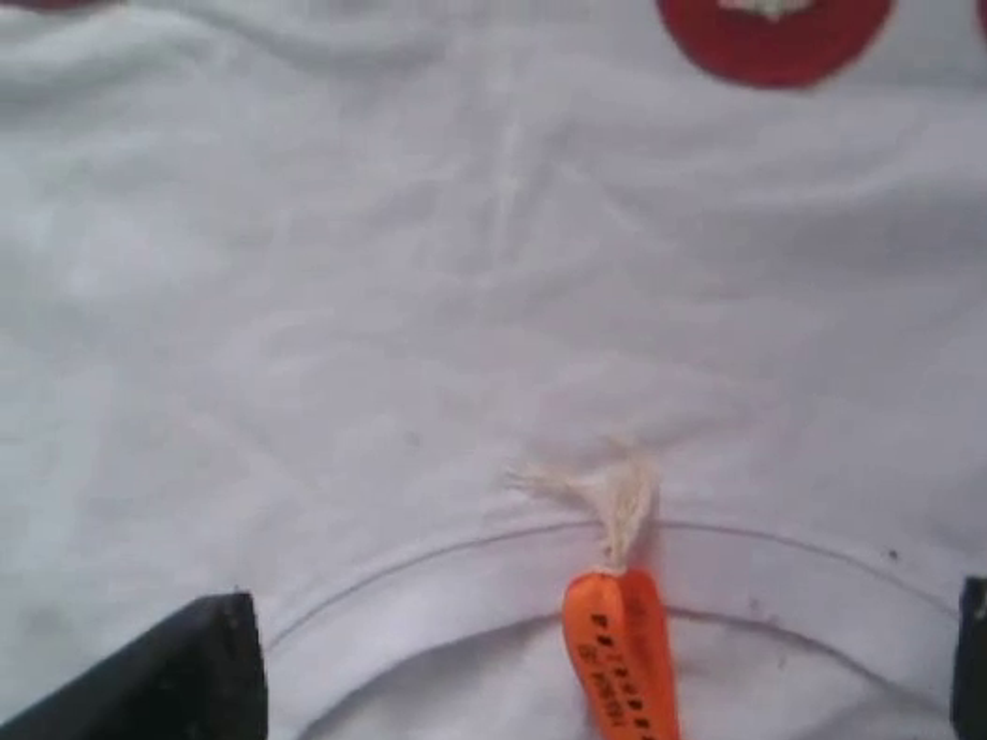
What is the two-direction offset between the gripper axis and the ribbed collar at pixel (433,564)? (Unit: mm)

34 millimetres left, 22 millimetres down

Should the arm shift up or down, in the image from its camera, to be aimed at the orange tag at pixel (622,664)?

down

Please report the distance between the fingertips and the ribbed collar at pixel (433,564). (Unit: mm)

72 millimetres

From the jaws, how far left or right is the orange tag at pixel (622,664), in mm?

3 millimetres right

